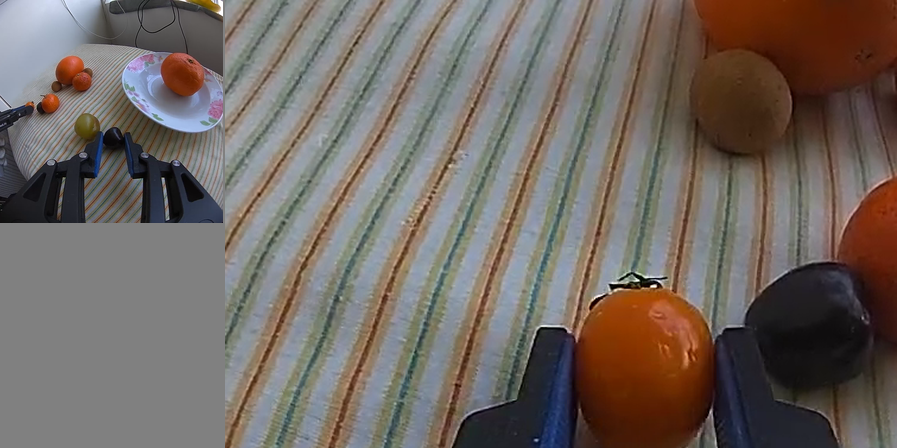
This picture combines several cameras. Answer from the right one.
- 3D distance between the dark plum near (810, 325) and the cloth near (246, 86): 0.141 m
- the small brown fruit near (741, 101) breadth: 0.026 m
